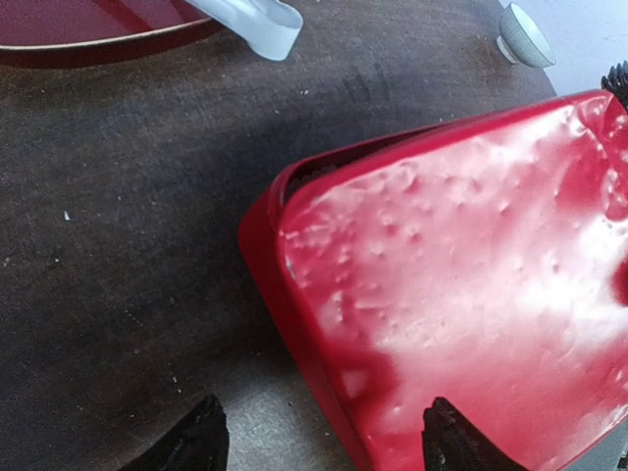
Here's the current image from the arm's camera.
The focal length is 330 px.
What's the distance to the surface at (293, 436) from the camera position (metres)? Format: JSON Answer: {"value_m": 0.156}
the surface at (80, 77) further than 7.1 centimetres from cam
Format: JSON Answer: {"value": true}
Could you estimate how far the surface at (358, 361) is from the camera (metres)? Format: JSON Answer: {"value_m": 0.107}
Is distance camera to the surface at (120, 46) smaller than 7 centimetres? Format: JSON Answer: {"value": false}
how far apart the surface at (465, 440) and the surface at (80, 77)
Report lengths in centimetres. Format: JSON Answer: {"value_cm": 23.3}
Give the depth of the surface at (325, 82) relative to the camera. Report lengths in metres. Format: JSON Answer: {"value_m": 0.211}
